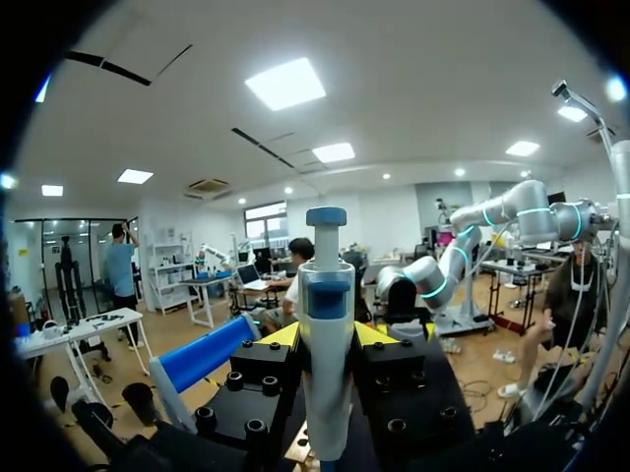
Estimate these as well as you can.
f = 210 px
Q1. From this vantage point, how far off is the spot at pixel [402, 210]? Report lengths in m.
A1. 5.210

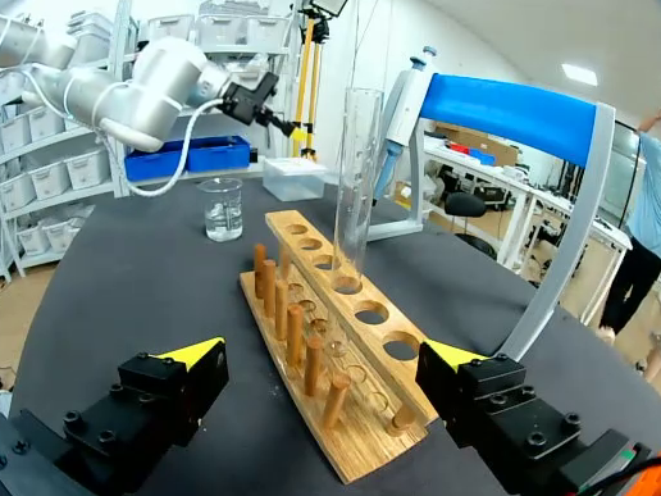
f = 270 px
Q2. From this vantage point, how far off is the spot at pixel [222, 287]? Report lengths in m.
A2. 0.296

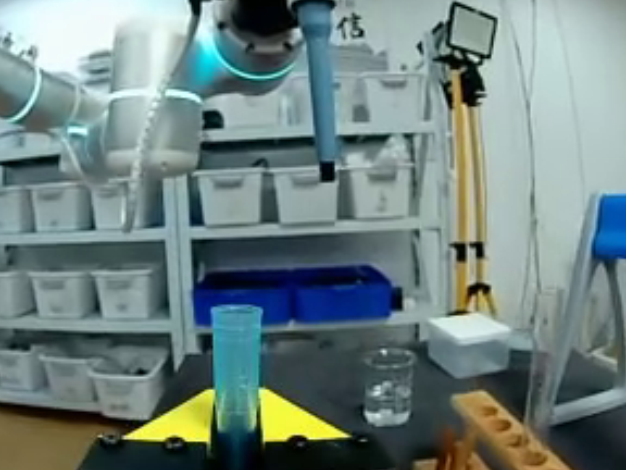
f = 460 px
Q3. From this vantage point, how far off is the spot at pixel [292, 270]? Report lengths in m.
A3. 2.449

